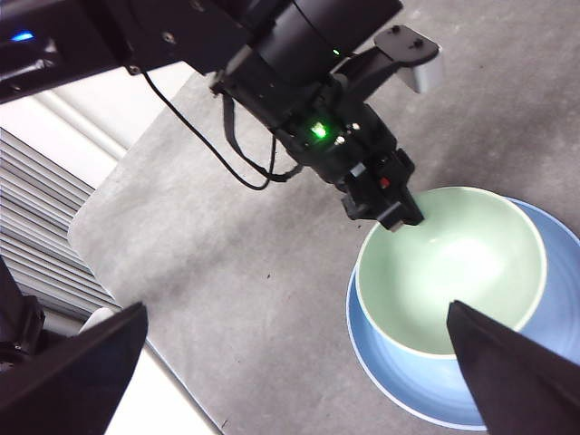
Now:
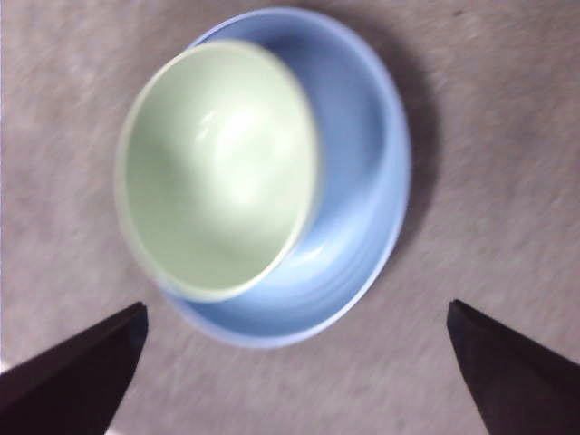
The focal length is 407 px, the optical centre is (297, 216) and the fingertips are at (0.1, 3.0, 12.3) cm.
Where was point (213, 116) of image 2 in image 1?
[448, 232]
